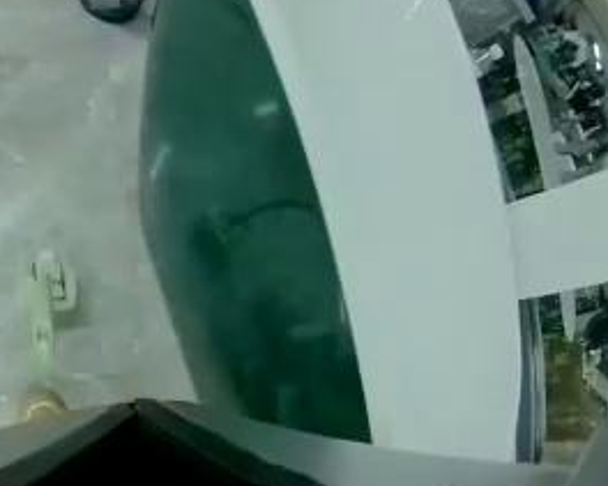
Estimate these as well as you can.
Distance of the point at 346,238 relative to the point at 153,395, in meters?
About 0.647m.

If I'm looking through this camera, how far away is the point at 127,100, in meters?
It's 0.775m away.

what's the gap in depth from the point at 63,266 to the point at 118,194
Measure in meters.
Around 0.169m deeper.

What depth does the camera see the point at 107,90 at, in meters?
0.738m, roughly.

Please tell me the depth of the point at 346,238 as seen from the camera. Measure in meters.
I'd estimate 0.329m.

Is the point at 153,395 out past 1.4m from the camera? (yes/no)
no

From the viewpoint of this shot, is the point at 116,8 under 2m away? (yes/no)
yes

